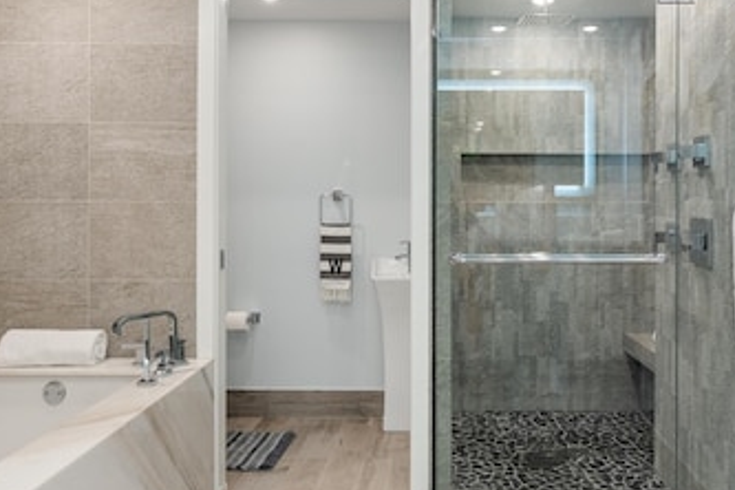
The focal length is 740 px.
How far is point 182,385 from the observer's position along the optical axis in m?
2.89

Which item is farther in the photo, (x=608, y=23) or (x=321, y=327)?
(x=321, y=327)

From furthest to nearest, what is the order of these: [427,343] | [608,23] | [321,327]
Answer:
[321,327] > [427,343] > [608,23]

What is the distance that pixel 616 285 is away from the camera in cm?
235

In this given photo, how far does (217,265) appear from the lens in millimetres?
3218

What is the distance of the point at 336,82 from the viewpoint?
4.27 meters

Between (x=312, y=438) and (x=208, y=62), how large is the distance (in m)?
1.98

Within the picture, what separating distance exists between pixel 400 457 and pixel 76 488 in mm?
1842

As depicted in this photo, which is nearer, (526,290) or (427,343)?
(526,290)

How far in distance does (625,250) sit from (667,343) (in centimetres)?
34

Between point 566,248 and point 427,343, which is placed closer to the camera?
point 566,248

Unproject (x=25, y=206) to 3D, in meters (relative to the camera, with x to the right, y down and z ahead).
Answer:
(-1.40, -0.17, 3.25)

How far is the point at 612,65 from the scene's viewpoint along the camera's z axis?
2261 mm

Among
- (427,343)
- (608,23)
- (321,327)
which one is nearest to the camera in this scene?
(608,23)

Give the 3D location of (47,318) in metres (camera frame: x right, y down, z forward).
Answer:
(-1.32, 0.30, 3.28)

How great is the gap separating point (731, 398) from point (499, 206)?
0.97m

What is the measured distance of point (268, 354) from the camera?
14.5 ft

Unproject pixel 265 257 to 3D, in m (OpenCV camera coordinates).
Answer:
(-0.57, 0.07, 4.39)

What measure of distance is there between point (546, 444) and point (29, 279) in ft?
7.26

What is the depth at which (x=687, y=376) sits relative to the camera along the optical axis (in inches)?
92.2

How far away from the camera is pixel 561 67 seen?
7.48 feet

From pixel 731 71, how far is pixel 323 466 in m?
2.44

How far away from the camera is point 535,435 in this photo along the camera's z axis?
96.4 inches
